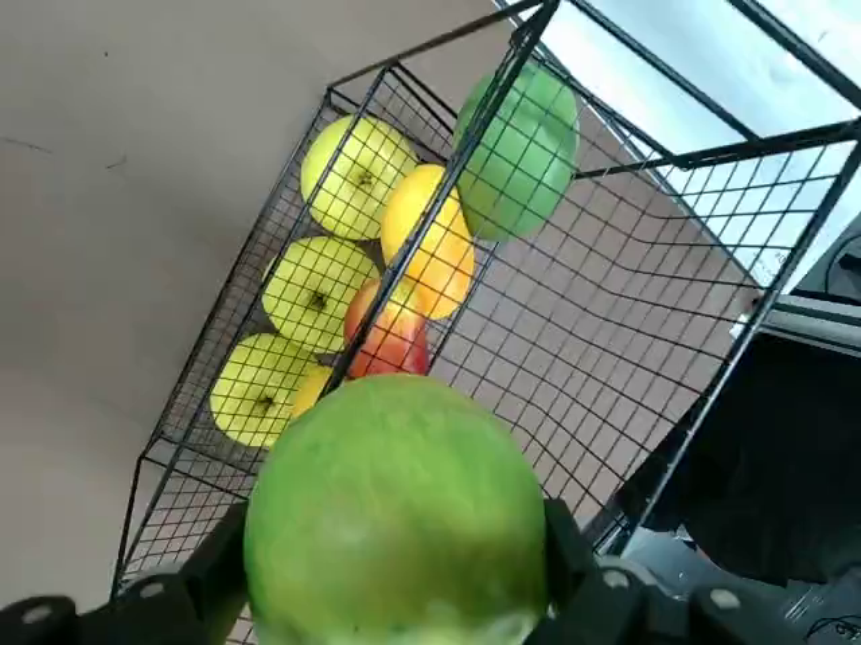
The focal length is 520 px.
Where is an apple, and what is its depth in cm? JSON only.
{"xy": [398, 509], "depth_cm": 10.9}
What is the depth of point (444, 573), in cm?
10.8
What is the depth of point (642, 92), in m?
0.576
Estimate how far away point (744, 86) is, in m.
0.593
